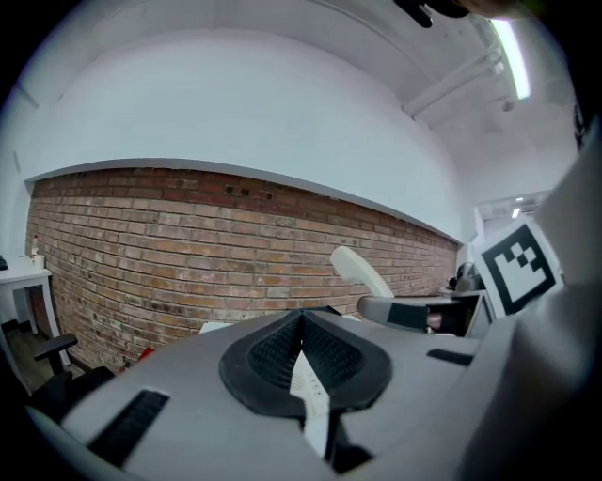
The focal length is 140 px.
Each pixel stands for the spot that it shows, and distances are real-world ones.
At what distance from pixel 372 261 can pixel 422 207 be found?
0.678m

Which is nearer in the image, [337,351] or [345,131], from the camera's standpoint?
[337,351]

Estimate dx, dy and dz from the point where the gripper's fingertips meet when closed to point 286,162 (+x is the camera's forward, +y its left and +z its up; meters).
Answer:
(0.443, 0.069, 0.382)

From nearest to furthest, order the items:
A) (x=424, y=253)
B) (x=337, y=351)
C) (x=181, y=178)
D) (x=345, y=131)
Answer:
(x=337, y=351), (x=181, y=178), (x=345, y=131), (x=424, y=253)

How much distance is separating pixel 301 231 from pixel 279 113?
60.6 cm

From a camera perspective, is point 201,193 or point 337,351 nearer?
point 337,351

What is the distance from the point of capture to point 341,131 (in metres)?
0.669

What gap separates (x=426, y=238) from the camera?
1.177 m

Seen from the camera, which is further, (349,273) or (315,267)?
(315,267)

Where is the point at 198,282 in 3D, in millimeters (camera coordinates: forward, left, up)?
(536, 456, -186)

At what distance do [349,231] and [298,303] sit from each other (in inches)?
19.75

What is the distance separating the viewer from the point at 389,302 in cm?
11.4

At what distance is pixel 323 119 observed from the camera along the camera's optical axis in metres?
0.629

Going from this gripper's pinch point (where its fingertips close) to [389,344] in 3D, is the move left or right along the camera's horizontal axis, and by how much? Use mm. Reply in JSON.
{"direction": "right", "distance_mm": 35}

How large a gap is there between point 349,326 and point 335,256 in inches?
5.15

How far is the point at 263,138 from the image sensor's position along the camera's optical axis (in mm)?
519

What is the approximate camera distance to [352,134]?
0.696 metres

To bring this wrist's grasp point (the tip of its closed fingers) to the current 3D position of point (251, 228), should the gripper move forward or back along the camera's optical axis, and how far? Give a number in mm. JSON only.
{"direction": "forward", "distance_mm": 521}

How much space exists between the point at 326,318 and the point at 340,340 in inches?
1.06

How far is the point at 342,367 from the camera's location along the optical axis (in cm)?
6.0

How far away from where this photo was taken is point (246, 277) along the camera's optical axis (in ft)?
2.007

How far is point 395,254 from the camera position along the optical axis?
969mm

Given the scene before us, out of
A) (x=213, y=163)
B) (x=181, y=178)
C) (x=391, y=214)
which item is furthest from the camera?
(x=391, y=214)

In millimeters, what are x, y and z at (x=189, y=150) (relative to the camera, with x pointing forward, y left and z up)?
(416, 437, 354)

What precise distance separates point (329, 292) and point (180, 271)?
0.752 meters

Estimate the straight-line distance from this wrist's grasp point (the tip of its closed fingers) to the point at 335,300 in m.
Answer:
0.740

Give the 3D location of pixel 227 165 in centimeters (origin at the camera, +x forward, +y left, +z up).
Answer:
(48.5, 29.0, 29.6)
